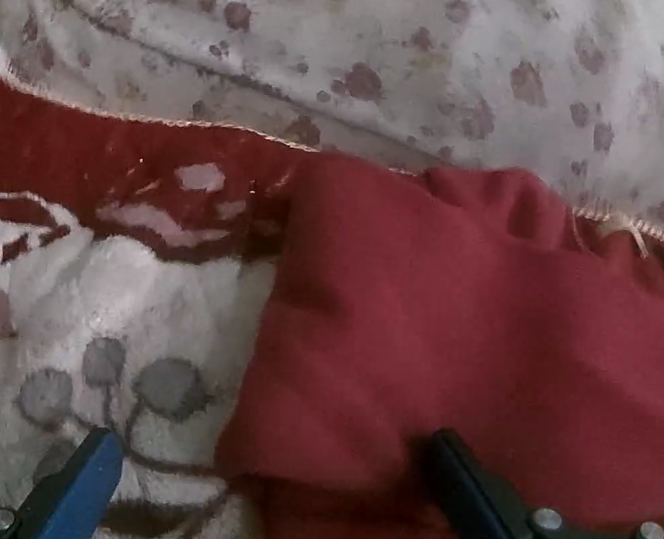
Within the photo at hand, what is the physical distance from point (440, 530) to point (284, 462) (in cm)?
4.9

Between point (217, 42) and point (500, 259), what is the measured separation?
22.9 cm

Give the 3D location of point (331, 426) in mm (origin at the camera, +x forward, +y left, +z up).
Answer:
(102, -1, -41)

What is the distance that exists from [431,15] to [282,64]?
106 millimetres

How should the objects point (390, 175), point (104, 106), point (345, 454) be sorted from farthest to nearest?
point (104, 106) > point (390, 175) > point (345, 454)

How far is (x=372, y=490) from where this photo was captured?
9.8 cm

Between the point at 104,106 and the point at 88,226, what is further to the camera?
the point at 104,106

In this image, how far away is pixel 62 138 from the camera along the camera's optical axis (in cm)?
24.9

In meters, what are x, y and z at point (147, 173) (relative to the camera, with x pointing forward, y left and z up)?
(0.236, 0.113, 0.063)

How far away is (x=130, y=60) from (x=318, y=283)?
25.2cm

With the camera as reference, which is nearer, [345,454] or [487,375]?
[345,454]

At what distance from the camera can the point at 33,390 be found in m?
0.116

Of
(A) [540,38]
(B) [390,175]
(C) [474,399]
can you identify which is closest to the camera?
(C) [474,399]

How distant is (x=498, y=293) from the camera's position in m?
0.149

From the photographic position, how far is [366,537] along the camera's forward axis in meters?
0.093

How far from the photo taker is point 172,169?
0.227m

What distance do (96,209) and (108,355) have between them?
0.116 metres

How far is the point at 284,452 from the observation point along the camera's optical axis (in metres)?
0.097

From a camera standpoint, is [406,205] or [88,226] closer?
[406,205]

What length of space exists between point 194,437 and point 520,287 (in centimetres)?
13.1

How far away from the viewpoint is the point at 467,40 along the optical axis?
23.3 centimetres

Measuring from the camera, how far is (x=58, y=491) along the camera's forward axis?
6.7 cm

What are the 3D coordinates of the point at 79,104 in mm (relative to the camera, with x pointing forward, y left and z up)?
(274, 199, 144)
